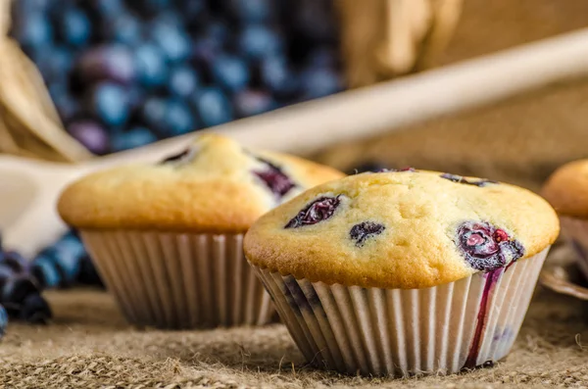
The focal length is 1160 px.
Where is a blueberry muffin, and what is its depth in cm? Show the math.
Pixel: (403, 268)
Edges: (262, 277), (544, 257)
Size in the image = √((544 - 262)² + (277 - 257)²) = 283 px
Actual size ≈ 6.9 cm
Distance from the camera = focal length × actual size / size in the image = 1160 × 6.9 / 283 = 28.3 cm
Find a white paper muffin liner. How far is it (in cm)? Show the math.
Pixel: (406, 320)
Edges: (288, 326), (523, 315)
Size in the image = √((523 - 288)² + (326 - 315)²) = 235 px
Actual size ≈ 5.8 cm
Distance from the camera = focal length × actual size / size in the image = 1160 × 5.8 / 235 = 28.6 cm
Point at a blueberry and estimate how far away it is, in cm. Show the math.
Pixel: (486, 245)
Edges: (456, 234), (519, 257)
Size in the image = √((519 - 456)² + (257 - 234)²) = 67 px
Actual size ≈ 1.6 cm
Distance from the camera = focal length × actual size / size in the image = 1160 × 1.6 / 67 = 27.7 cm
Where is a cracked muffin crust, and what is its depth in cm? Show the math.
Pixel: (400, 231)
Edges: (244, 240), (556, 219)
Size in the image = √((556 - 244)² + (240 - 219)²) = 313 px
Actual size ≈ 7.6 cm
Distance from the camera = focal length × actual size / size in the image = 1160 × 7.6 / 313 = 28.2 cm
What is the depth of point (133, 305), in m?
0.366
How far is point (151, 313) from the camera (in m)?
0.364
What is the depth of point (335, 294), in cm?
27.9
